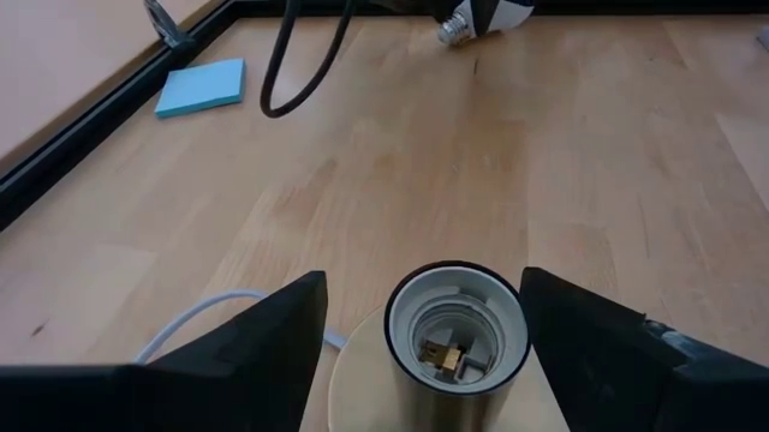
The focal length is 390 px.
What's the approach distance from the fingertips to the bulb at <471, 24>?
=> 29.0 centimeters
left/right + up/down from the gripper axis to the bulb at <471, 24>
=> 6.4 centimeters right / 10.1 centimeters up
